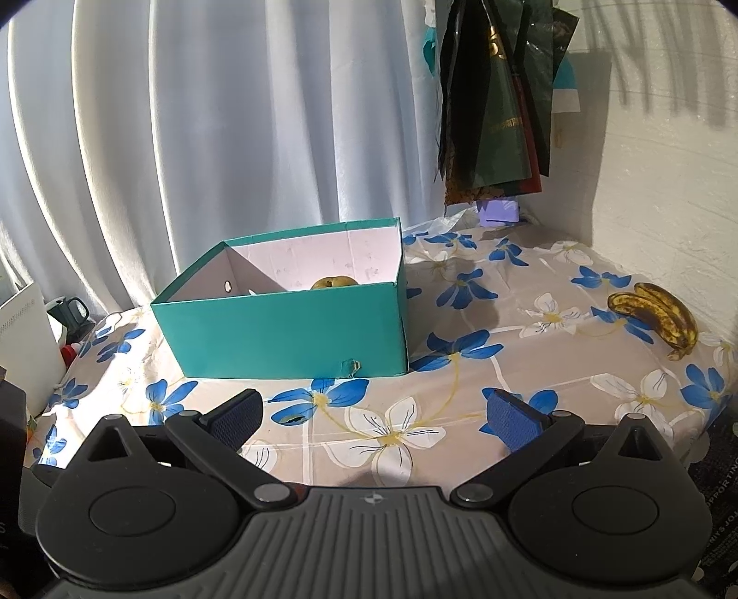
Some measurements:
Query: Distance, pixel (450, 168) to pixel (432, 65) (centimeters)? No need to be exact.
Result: 25 cm.
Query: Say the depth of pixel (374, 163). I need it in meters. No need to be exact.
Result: 0.64 m.
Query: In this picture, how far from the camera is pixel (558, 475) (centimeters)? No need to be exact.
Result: 6 cm.
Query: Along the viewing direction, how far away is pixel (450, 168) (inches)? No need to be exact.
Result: 19 in.
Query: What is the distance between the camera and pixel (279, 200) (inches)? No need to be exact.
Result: 25 in.
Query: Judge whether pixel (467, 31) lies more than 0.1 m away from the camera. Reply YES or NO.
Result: YES.
